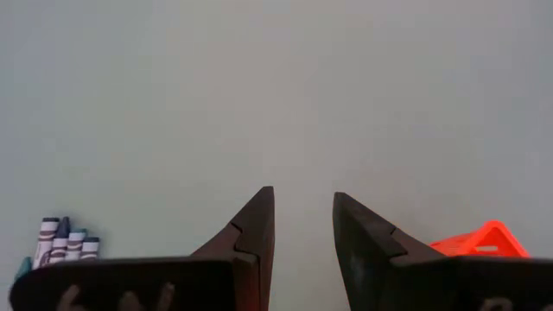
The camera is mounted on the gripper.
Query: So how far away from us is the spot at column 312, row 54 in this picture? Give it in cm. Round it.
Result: About 24 centimeters
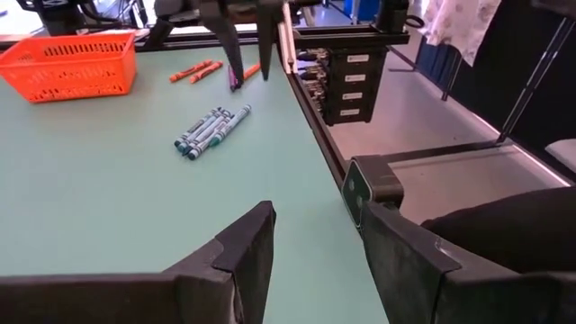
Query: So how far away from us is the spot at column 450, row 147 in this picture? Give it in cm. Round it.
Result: About 172 centimeters
